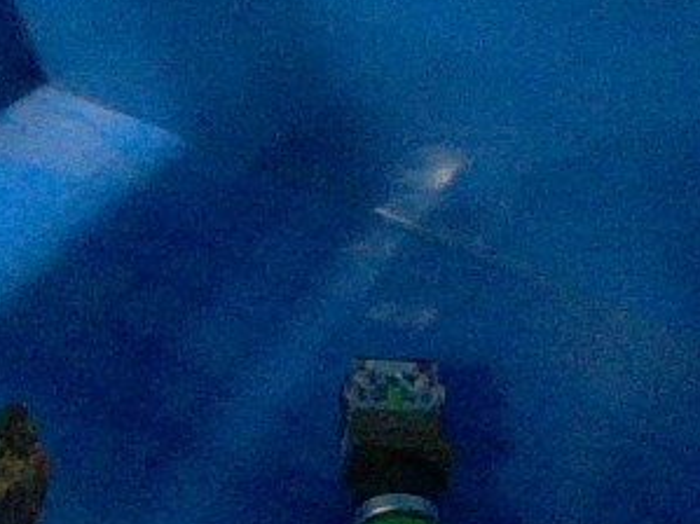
Find the distance between the surface at x=497, y=253 and the camera.
A. 42 cm
B. 22 cm
A.
Find the distance between the surface at x=666, y=69 and the camera.
A. 33 cm
B. 211 cm
C. 62 cm
D. 114 cm
A.
Find the distance between the surface at x=94, y=115 and the camera.
A. 49 cm
B. 73 cm
A.
Find the distance between the surface at x=153, y=326 and the camera.
A. 21 cm
B. 39 cm
C. 12 cm
D. 6 cm
B.
Find the distance between the surface at x=698, y=370 and the camera.
A. 64 cm
B. 38 cm
B.
Find the distance between the surface at x=410, y=80 and the camera.
A. 72 cm
B. 39 cm
B.
Camera-to-surface at x=321, y=83 range?
A. 42 cm
B. 81 cm
A.
What's the as-the-crow-flies distance from the surface at x=666, y=69 to the surface at x=94, y=115?
A. 29 cm
B. 47 cm
C. 124 cm
D. 77 cm
A.
